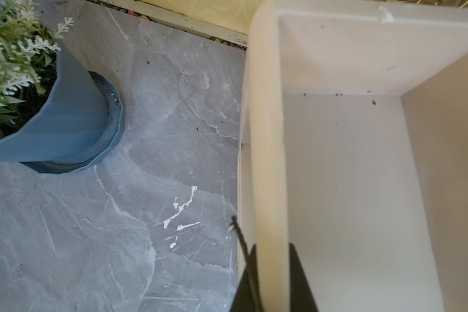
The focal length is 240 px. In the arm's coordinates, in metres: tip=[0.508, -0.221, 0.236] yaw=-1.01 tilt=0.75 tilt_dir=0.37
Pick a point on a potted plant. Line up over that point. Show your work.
Potted plant: at (20, 105)
Spot straight below the gripper: (269, 257)
Offset right in the image ~ -0.189 m
Offset up in the image ~ 0.089 m
Image right, in the arm's axes = (cos(yaw), sin(yaw)) = (cos(-1.01), sin(-1.01)) = (0.532, -0.847)
Image up, in the arm's axes = (-sin(yaw), cos(yaw)) = (0.847, 0.532)
Move = offset right * image right + offset up * image up = -0.189 * (0.532, -0.847) + 0.089 * (0.847, 0.532) = (-0.025, 0.207) m
New position = tip + move = (0.508, -0.221) + (-0.025, 0.207) = (0.483, -0.014) m
Distance to move = sqrt((-0.025)**2 + 0.207**2) = 0.209 m
Lined up to begin with (within 0.02 m)? 0.209 >= 0.02, so no
